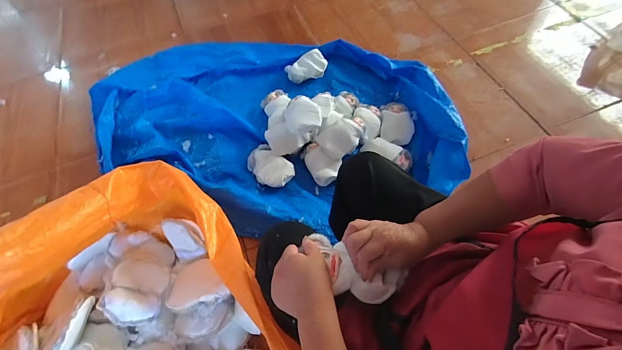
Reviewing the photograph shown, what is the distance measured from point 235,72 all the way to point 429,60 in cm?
87.9

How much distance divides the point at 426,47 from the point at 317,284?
133.5 centimetres

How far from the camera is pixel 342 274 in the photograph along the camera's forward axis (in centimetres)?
45.3

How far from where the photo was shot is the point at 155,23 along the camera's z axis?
147.6 cm

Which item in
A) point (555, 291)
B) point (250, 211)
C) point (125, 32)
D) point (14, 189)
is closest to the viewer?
point (555, 291)

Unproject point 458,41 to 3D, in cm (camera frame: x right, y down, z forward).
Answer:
(69.1, -62.9, 139.4)

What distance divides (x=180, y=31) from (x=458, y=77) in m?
1.342

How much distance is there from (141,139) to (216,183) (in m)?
0.377

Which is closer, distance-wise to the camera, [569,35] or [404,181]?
[404,181]

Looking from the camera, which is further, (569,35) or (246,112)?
(569,35)

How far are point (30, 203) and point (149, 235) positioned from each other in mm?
599

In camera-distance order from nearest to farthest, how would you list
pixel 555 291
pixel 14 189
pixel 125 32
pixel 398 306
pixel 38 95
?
pixel 555 291
pixel 398 306
pixel 14 189
pixel 38 95
pixel 125 32

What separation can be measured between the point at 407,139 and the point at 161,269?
2.967 ft

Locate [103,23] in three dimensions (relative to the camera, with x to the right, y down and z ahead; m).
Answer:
(-1.053, -0.769, 1.502)

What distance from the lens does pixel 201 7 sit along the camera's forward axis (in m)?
1.585

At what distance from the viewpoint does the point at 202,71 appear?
1.294 meters

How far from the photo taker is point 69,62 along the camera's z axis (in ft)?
4.716

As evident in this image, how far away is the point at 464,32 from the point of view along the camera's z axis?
141.0cm

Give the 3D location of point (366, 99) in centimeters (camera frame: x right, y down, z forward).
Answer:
(23.4, -32.0, 125.2)

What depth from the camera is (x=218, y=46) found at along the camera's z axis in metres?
1.380

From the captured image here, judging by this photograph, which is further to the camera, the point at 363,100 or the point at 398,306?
the point at 363,100

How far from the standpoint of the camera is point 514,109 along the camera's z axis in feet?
3.828

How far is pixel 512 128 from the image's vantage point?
1128 mm
